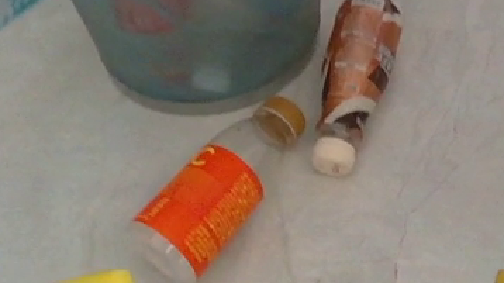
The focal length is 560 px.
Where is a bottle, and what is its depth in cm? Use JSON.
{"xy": [203, 207], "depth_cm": 35.9}
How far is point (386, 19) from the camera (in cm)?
47.2
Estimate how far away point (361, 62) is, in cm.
44.6
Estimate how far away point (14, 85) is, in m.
0.518
